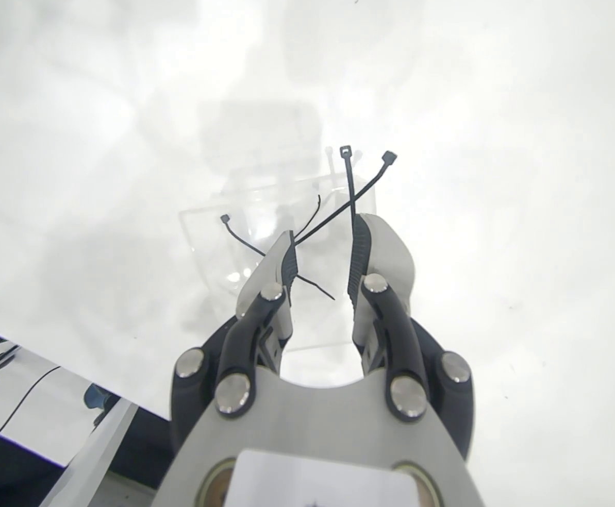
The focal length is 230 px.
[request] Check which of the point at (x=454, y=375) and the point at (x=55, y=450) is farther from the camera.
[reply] the point at (x=55, y=450)
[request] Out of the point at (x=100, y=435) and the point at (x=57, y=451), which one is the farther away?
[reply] the point at (x=57, y=451)
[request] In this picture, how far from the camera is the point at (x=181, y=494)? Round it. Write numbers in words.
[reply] five centimetres
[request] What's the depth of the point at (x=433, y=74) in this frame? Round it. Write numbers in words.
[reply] eleven centimetres
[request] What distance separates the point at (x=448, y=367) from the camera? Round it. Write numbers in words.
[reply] seven centimetres
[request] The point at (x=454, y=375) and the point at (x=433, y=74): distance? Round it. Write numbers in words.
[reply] fifteen centimetres
